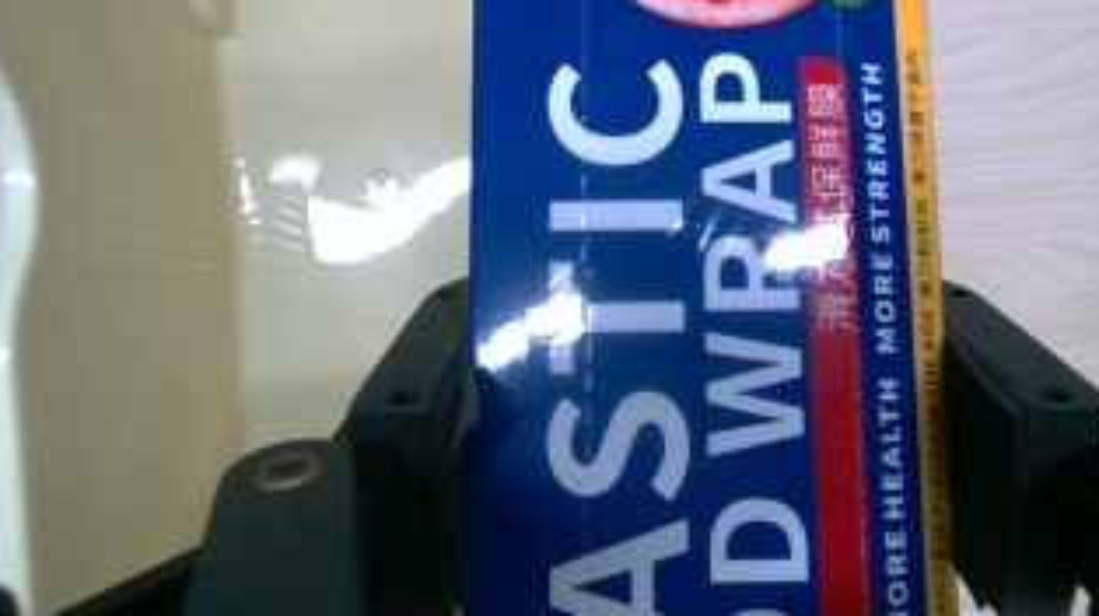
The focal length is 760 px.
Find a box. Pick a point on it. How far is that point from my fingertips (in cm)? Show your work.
Where the fingertips would meet: at (688, 330), depth ≈ 11.4 cm
Box: at (712, 554), depth ≈ 8.2 cm
Ahead = object depth - fingertip depth = 8.2 - 11.4 = -3.2 cm
Right of the fingertips ≈ 0.0 cm
Down from the fingertips ≈ 2.2 cm
Straight-line distance = √(ahead² + right² + down²) = √((-3.2)² + 0.0² + 2.2²) = 3.9 cm
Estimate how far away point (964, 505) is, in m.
0.08
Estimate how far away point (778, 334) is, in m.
0.09
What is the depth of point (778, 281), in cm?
8.6
